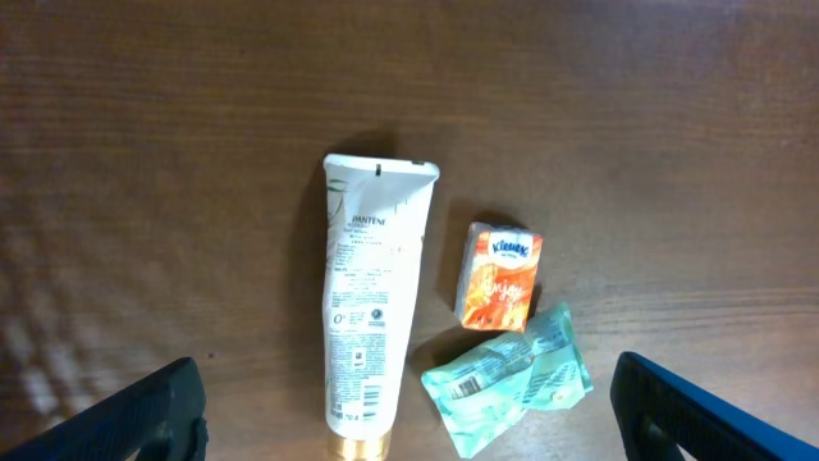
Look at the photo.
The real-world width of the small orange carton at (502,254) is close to 5.3 cm.
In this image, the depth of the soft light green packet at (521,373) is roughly 31.1 cm.
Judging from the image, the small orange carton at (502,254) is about 7.6 cm long.
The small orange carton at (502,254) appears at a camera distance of 29.3 cm.
